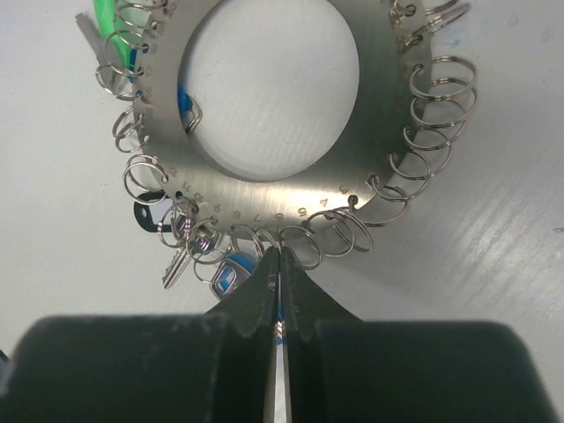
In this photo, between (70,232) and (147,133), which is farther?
(70,232)

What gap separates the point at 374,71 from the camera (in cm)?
13.4

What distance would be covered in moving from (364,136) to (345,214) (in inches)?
1.28

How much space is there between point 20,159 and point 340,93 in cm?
21.0

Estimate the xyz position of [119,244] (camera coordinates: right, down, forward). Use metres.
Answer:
(-0.094, 0.016, 0.196)

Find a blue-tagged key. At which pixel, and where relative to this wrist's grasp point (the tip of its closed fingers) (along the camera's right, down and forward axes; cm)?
[226, 274], offset (-2.6, 1.1, 1.8)

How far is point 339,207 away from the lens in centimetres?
14.2

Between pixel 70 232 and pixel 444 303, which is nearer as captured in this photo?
pixel 444 303

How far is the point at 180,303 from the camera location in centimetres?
18.4

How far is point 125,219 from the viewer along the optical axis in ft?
0.632

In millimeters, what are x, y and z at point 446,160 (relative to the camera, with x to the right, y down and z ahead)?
(62, -21, 129)

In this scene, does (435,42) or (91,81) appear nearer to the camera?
(435,42)

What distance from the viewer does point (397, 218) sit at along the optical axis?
0.137 metres

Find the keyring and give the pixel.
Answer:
[389, 107]

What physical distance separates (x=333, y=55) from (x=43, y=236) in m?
0.208

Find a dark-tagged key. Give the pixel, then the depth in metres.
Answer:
[148,216], 0.184 metres

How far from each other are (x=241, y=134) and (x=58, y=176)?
128 mm

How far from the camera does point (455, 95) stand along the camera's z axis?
12.7 cm

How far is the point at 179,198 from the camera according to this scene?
167 mm

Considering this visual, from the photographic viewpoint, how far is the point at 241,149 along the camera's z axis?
0.162m
